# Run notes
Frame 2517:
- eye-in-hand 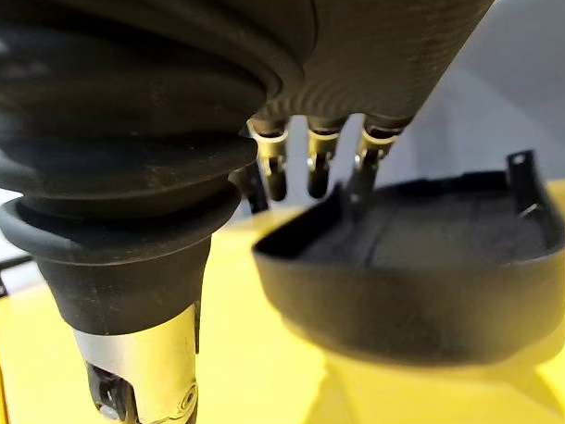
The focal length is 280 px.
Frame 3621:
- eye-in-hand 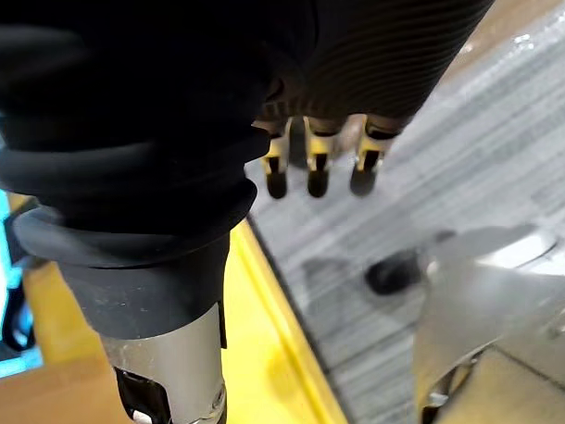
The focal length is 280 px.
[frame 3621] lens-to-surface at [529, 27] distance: 53.9 cm
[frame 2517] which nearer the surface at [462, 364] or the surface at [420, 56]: the surface at [420, 56]
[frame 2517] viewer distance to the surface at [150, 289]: 7.2 cm
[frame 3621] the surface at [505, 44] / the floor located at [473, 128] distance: 17.4 cm
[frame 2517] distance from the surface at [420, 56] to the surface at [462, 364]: 11.9 cm
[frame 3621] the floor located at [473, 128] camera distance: 54.5 cm
